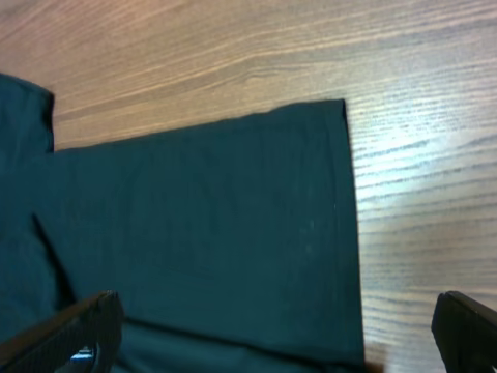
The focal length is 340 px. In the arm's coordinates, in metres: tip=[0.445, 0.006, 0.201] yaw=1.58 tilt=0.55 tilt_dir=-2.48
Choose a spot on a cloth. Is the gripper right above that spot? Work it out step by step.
Cloth: at (194, 218)
Going straight down, the gripper lands at: (362, 225)
Gap right in the image: about -0.173 m
Gap up in the image: about 0.000 m
Image right, in the arm's axes = (cos(yaw), sin(yaw)) = (cos(1.58), sin(1.58)) = (-0.009, 1.000)
Image up, in the arm's axes = (-sin(yaw), cos(yaw)) = (-1.000, -0.009)
Move = gap right * image right + gap up * image up = -0.173 * (-0.009, 1.000) + 0.000 * (-1.000, -0.009) = (0.002, -0.173) m
Target = tip + move = (0.445, 0.006) + (0.002, -0.173) = (0.447, -0.167) m
Distance to move = sqrt(0.002^2 + (-0.173)^2) = 0.173 m
Lined up (within 0.02 m)? 0.173 >= 0.02, so no
